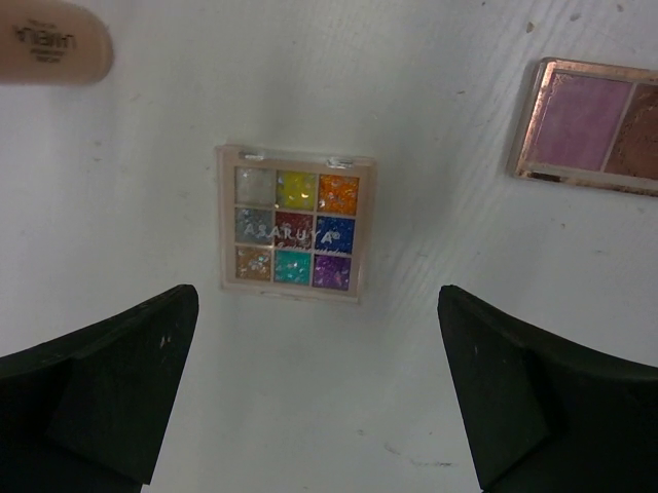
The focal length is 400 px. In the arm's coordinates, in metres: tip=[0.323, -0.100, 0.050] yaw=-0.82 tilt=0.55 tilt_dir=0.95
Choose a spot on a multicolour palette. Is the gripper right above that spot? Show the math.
Multicolour palette: at (296, 221)
Where the gripper would land: (330, 255)
Offset right in the picture ≈ -0.015 m
Offset up in the picture ≈ 0.016 m
Picture right, in the arm's axes = (cos(yaw), sin(yaw)) = (cos(-0.82), sin(-0.82)) = (0.682, -0.731)
Picture up, in the arm's axes = (-sin(yaw), cos(yaw)) = (0.731, 0.682)
Move = offset right × picture right + offset up × picture up = -0.015 × (0.682, -0.731) + 0.016 × (0.731, 0.682) = (0.001, 0.022) m
Target = tip + move = (0.323, -0.100) + (0.001, 0.022) = (0.324, -0.078) m
Length of the move = √(0.001² + 0.022²) = 0.022 m
Lined up (within 0.02 m)? 0.022 ≥ 0.02, so no
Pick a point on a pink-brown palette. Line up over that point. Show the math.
Pink-brown palette: at (591, 125)
Where the gripper would land: (330, 255)
Offset right in the picture ≈ 0.106 m
Offset up in the picture ≈ 0.058 m
Picture right, in the arm's axes = (cos(yaw), sin(yaw)) = (cos(-0.82), sin(-0.82)) = (0.682, -0.731)
Picture up, in the arm's axes = (-sin(yaw), cos(yaw)) = (0.731, 0.682)
Move = offset right × picture right + offset up × picture up = 0.106 × (0.682, -0.731) + 0.058 × (0.731, 0.682) = (0.115, -0.038) m
Target = tip + move = (0.323, -0.100) + (0.115, -0.038) = (0.438, -0.138) m
Length of the move = √(0.115² + (-0.038)²) = 0.121 m
Lined up before moving (within 0.02 m)? 0.121 ≥ 0.02, so no
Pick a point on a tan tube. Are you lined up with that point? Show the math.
Tan tube: at (51, 41)
Where the gripper would land: (330, 255)
Offset right in the picture ≈ -0.094 m
Offset up in the picture ≈ 0.089 m
Picture right, in the arm's axes = (cos(yaw), sin(yaw)) = (cos(-0.82), sin(-0.82)) = (0.682, -0.731)
Picture up, in the arm's axes = (-sin(yaw), cos(yaw)) = (0.731, 0.682)
Move = offset right × picture right + offset up × picture up = -0.094 × (0.682, -0.731) + 0.089 × (0.731, 0.682) = (0.001, 0.129) m
Target = tip + move = (0.323, -0.100) + (0.001, 0.129) = (0.324, 0.029) m
Length of the move = √(0.001² + 0.129²) = 0.129 m
Lined up (within 0.02 m)? 0.129 ≥ 0.02, so no
